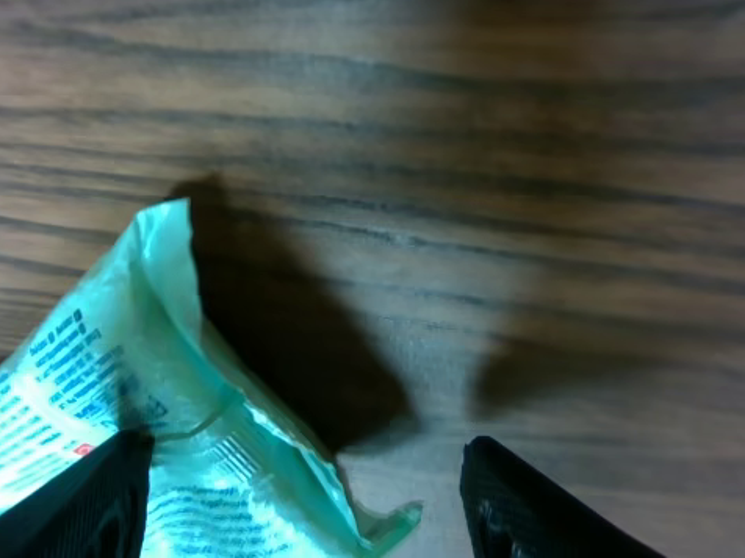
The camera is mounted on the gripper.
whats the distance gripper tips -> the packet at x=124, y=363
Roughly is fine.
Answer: ~4 centimetres
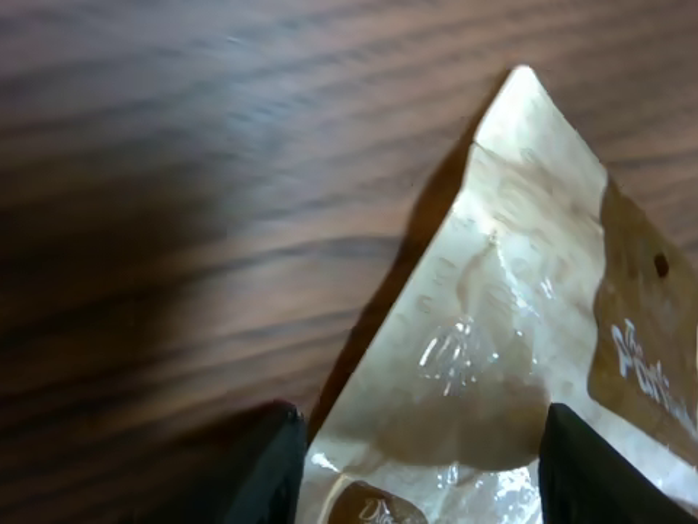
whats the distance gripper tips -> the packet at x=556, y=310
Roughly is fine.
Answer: ~4 centimetres
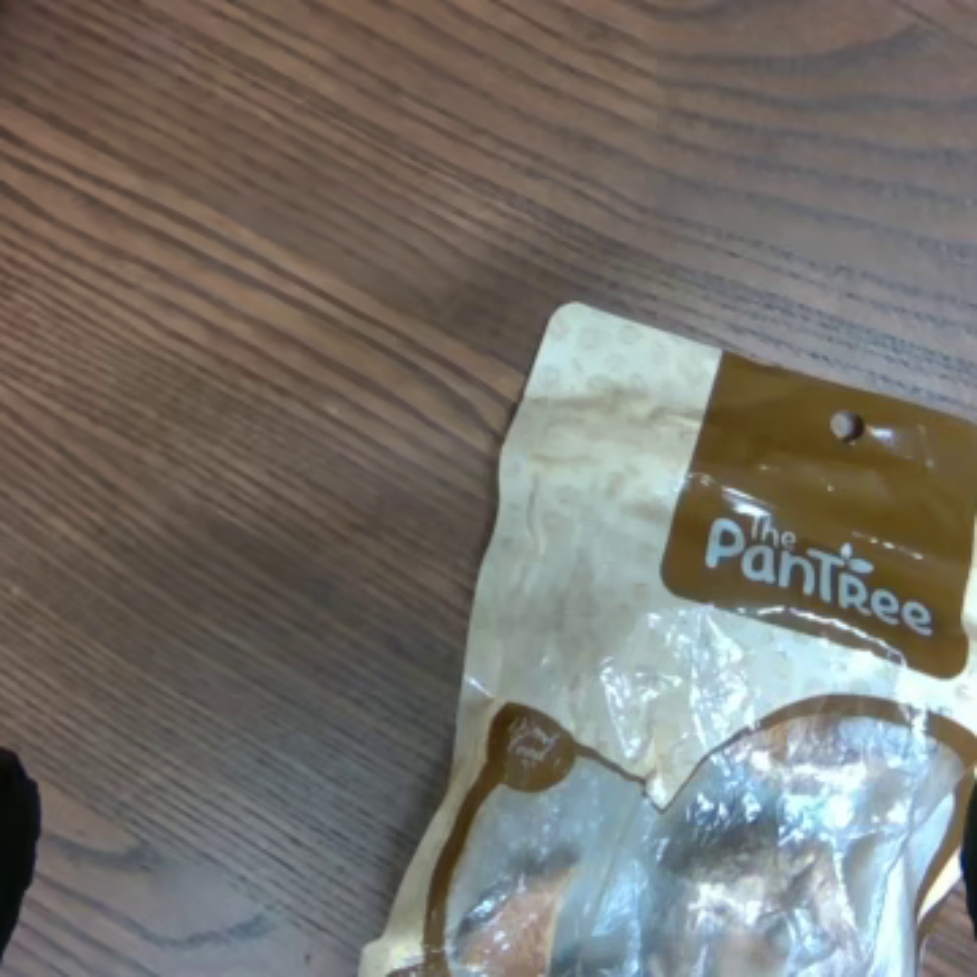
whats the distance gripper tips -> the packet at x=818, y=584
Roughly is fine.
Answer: ~13 centimetres
